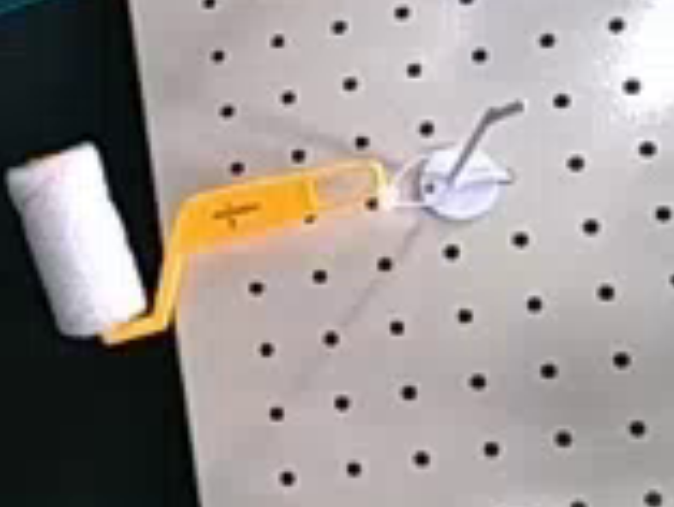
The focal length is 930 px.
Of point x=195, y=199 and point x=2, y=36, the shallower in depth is point x=195, y=199.
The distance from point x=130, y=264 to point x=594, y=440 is twenty-one centimetres.
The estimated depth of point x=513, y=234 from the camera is forty-three centimetres.
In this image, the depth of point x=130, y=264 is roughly forty-one centimetres.
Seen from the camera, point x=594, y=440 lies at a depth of forty-one centimetres.
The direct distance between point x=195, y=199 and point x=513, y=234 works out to fourteen centimetres.
